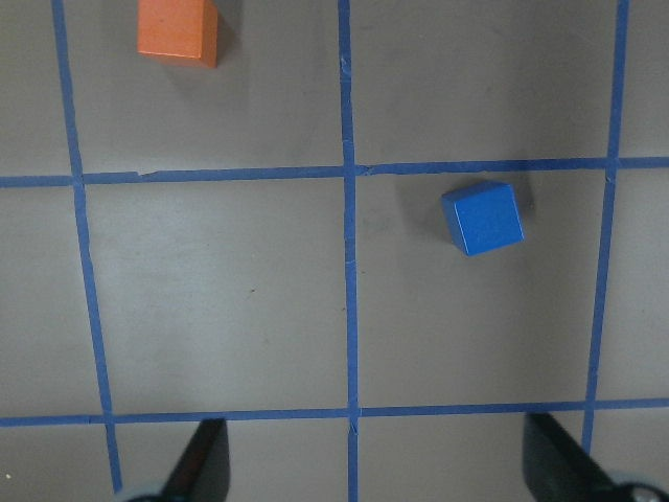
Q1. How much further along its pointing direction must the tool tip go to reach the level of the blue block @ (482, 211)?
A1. 24.3 centimetres ahead.

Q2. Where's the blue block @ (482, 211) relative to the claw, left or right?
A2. Should be right.

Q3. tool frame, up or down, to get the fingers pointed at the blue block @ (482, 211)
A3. The gripper should go up.

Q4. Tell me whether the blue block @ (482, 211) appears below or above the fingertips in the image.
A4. The blue block @ (482, 211) appears above the fingertips in the image.

